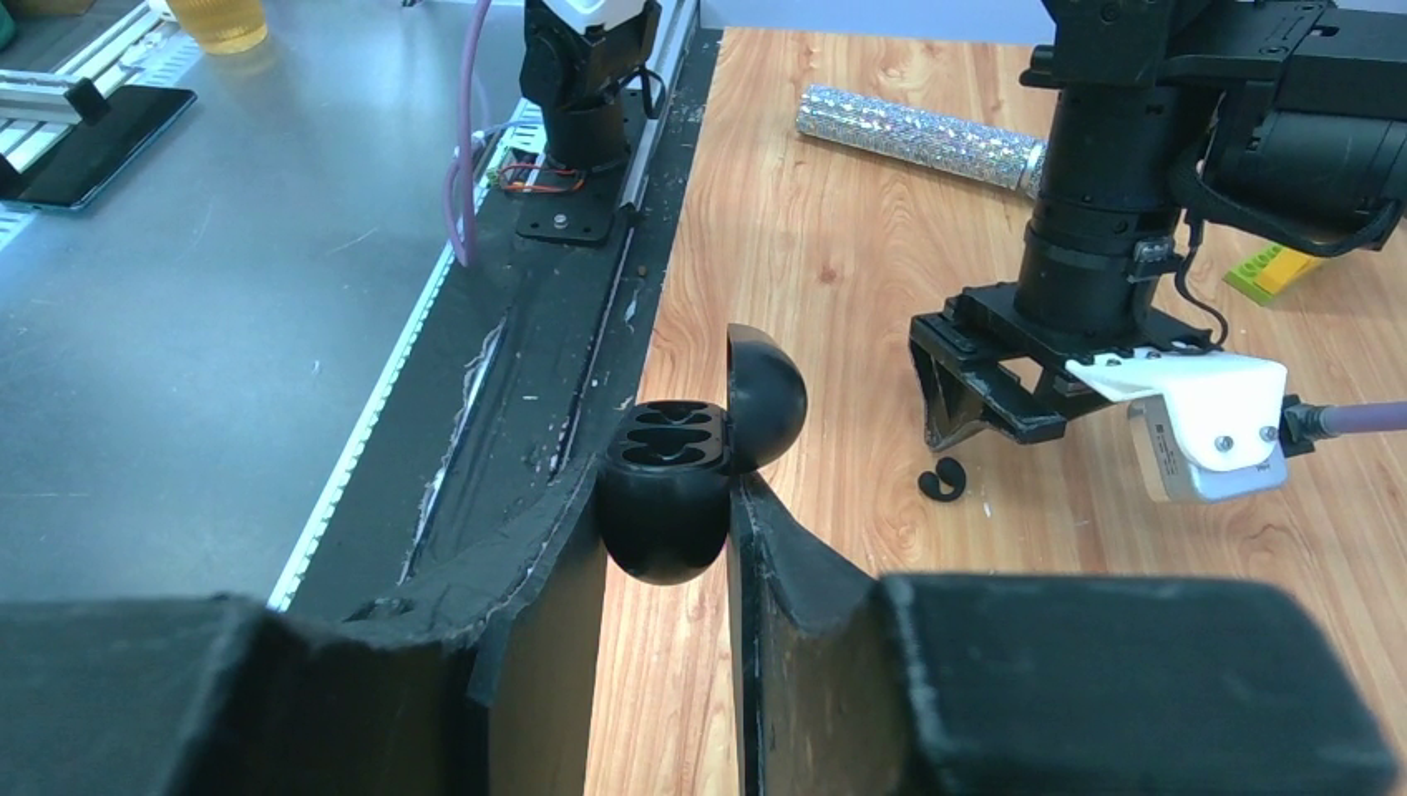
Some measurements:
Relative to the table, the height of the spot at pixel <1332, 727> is 13 inches.
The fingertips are 9 inches off the table.
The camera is 14 inches above the table.
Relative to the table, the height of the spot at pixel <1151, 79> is 9 inches.
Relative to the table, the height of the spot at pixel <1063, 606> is 13 inches.
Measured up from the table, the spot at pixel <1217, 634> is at 13 inches.
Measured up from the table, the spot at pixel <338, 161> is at 0 inches.
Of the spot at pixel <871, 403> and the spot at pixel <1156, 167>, the spot at pixel <1156, 167> is higher.
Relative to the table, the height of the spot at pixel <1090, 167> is 7 inches.
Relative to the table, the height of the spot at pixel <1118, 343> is 5 inches.
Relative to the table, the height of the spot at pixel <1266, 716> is 13 inches.
